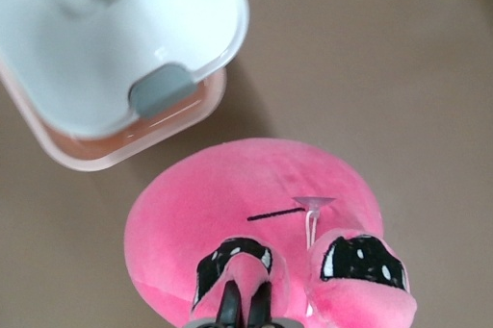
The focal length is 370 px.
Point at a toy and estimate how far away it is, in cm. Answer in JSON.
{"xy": [237, 213], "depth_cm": 24.1}
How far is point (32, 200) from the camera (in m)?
0.58
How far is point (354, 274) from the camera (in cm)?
19.1
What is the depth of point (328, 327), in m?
0.18
